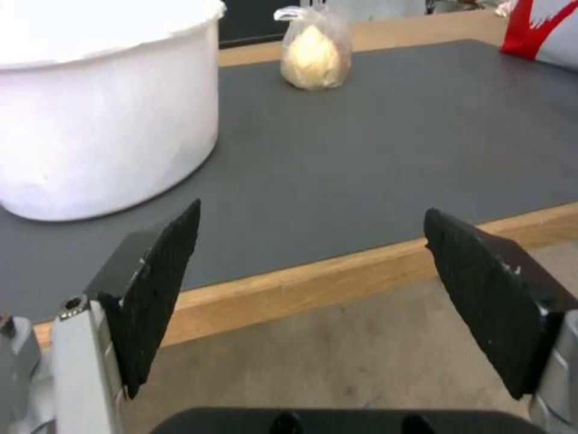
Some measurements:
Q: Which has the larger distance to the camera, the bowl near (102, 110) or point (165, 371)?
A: point (165, 371)
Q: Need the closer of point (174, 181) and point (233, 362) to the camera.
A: point (174, 181)
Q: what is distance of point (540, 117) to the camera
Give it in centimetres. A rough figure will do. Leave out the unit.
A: 32
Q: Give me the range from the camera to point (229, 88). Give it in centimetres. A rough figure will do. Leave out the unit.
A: 40
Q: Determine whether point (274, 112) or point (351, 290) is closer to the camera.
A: point (351, 290)
